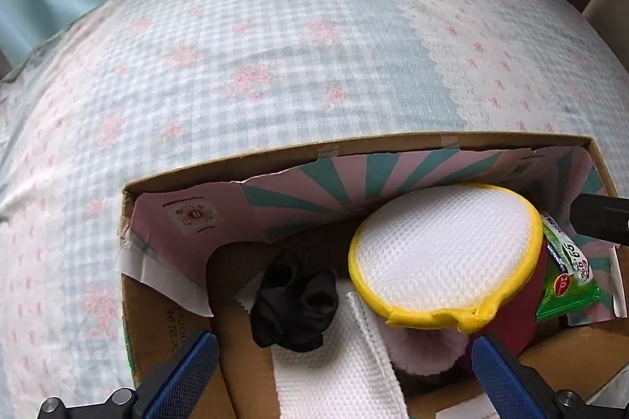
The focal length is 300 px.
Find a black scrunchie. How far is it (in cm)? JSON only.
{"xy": [295, 304], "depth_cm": 16.3}
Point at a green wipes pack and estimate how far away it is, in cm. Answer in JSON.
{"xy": [571, 289], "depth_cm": 17.2}
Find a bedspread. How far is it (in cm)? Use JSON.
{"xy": [230, 56], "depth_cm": 26.7}
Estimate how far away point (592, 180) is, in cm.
17.2
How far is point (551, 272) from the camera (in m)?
0.17
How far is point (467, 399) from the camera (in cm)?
16.8
